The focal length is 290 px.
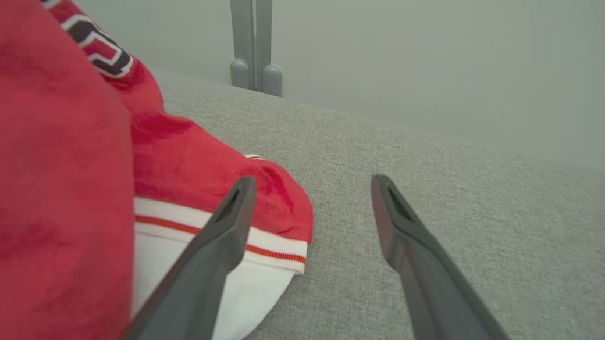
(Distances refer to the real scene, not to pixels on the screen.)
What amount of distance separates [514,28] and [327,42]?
0.981 feet

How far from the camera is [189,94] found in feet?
0.917

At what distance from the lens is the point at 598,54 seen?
43.6 cm

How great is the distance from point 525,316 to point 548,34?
1.583 feet

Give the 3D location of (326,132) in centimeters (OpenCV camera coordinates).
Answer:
(2.2, -3.3, 25.8)

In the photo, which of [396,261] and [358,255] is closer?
[396,261]

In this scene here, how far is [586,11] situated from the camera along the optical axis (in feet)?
1.317

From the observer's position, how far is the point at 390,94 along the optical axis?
56.0 cm

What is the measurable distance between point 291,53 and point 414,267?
1.754ft

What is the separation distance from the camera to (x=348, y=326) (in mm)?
144

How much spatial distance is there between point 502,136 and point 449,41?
9.39 inches

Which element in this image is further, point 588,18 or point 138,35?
point 138,35

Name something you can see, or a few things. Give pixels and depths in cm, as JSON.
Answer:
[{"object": "grey post", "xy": [242, 23], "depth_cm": 52.1}]

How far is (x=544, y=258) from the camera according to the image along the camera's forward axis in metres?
0.189

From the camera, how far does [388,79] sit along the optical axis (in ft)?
1.772

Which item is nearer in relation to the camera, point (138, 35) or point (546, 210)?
point (546, 210)

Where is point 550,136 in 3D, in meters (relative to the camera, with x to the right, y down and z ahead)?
(0.489, -0.066, 0.553)

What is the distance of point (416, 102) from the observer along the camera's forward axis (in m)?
0.562
